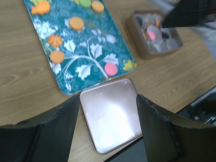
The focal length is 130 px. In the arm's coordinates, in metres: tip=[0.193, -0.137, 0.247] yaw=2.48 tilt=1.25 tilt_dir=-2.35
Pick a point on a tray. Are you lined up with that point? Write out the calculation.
Tray: at (98, 51)
Going straight down, the gripper lands at: (80, 116)
Gap right in the picture ~ 0.041 m
Gap up in the picture ~ 0.208 m
Picture right, in the arm's axes = (cos(yaw), sin(yaw)) = (cos(2.48), sin(2.48)) = (-0.789, 0.614)
Picture up, in the arm's axes = (-sin(yaw), cos(yaw)) = (-0.614, -0.789)
Move = gap right * picture right + gap up * picture up = 0.041 * (-0.789, 0.614) + 0.208 * (-0.614, -0.789) = (-0.160, -0.139) m
New position = tip + move = (0.193, -0.137) + (-0.160, -0.139) = (0.033, -0.276) m
Distance to move = sqrt((-0.160)**2 + (-0.139)**2) = 0.212 m
Lined up (within 0.02 m)? 0.212 >= 0.02, so no
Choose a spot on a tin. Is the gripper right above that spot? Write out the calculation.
Tin: at (134, 37)
Going straight down, the gripper lands at: (80, 116)
Gap right in the picture ~ 0.176 m
Gap up in the picture ~ 0.287 m
Picture right, in the arm's axes = (cos(yaw), sin(yaw)) = (cos(2.48), sin(2.48)) = (-0.789, 0.614)
Picture up, in the arm's axes = (-sin(yaw), cos(yaw)) = (-0.614, -0.789)
Move = gap right * picture right + gap up * picture up = 0.176 * (-0.789, 0.614) + 0.287 * (-0.614, -0.789) = (-0.315, -0.118) m
New position = tip + move = (0.193, -0.137) + (-0.315, -0.118) = (-0.122, -0.255) m
Distance to move = sqrt((-0.315)**2 + (-0.118)**2) = 0.336 m
Lined up (within 0.02 m)? 0.336 >= 0.02, so no
